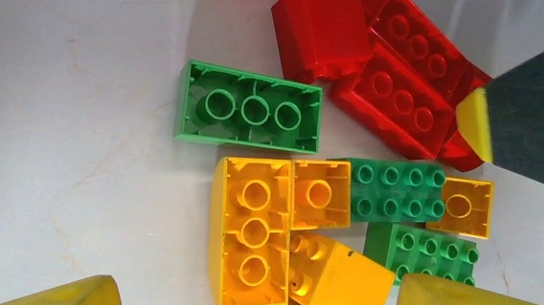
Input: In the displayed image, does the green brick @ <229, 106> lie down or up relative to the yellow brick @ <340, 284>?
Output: up
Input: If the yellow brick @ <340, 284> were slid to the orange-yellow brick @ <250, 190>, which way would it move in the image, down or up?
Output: up
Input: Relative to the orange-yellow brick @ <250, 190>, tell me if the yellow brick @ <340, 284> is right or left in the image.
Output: right
